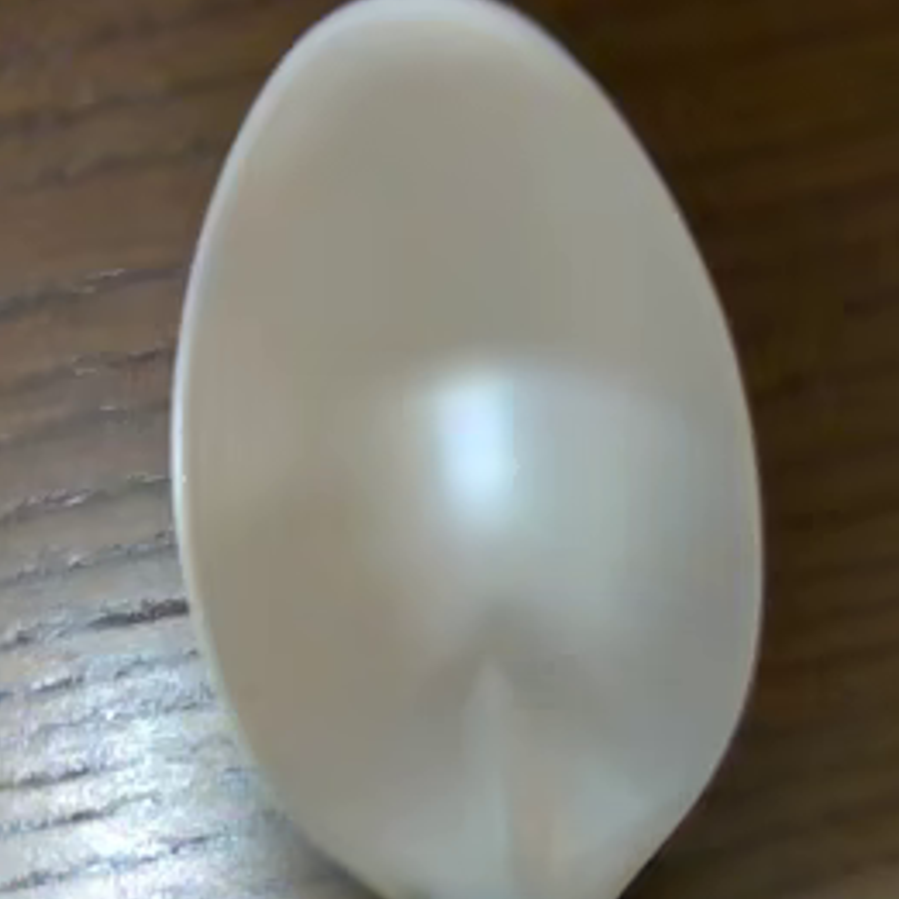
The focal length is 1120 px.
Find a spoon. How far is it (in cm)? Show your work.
Position in the image: (470, 473)
Edge pixels: (201, 630), (758, 597)
Apparent size = sqrt((758 - 201)**2 + (630 - 597)**2) = 558 px
Physical size ~ 4.0 cm
Depth = focal length * physical size / apparent size = 1120 * 4.0 / 558 = 8.0 cm
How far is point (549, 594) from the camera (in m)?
0.079
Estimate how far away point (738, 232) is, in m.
0.073
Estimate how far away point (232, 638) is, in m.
0.081
